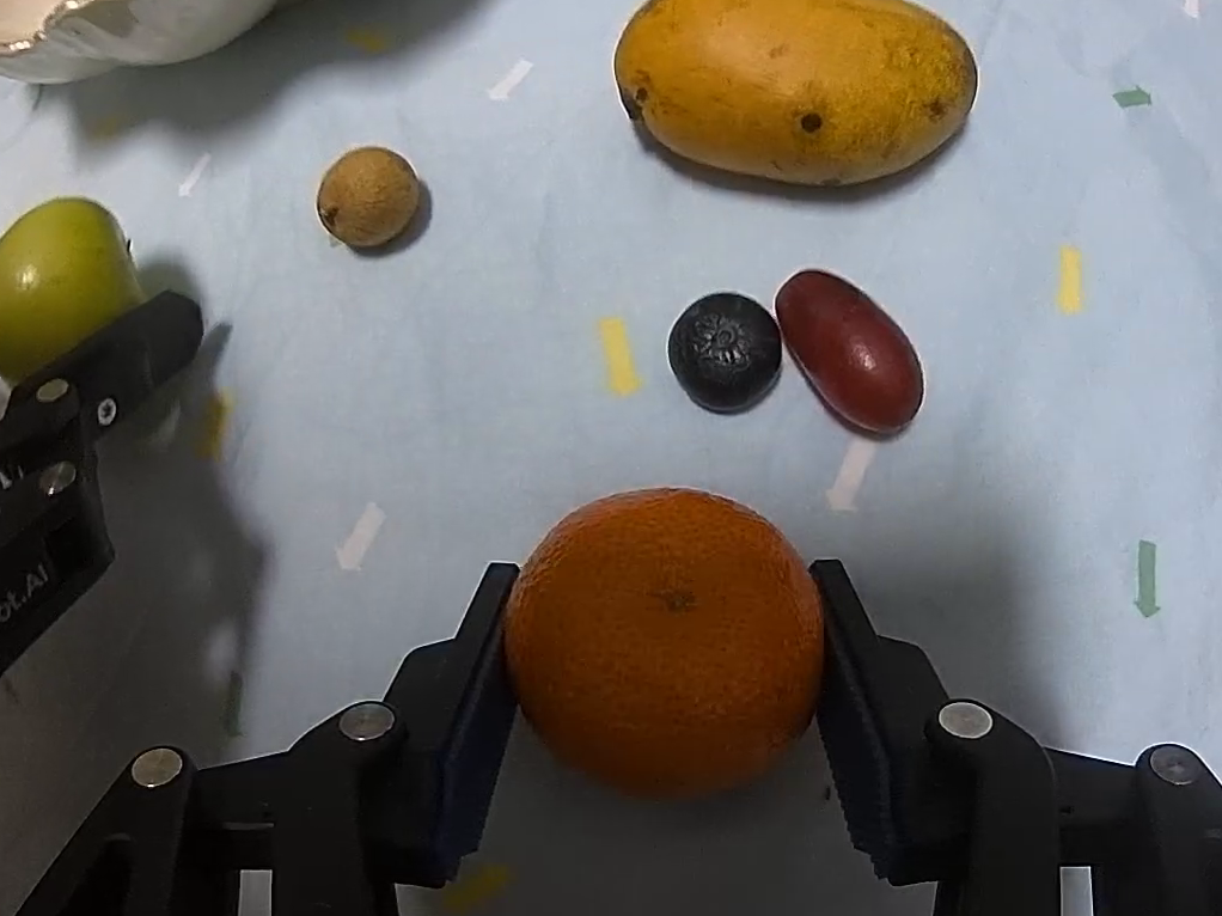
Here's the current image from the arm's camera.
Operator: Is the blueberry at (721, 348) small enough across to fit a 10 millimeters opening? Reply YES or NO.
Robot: NO.
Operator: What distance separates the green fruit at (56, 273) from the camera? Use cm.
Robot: 11.7 centimeters.
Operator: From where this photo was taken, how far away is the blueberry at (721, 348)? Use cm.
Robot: 13.2 centimeters.
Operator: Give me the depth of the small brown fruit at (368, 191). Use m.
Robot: 0.143 meters.
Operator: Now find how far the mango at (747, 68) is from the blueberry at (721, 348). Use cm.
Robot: 5.2 centimeters.
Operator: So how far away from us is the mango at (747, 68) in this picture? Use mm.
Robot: 125 millimeters.
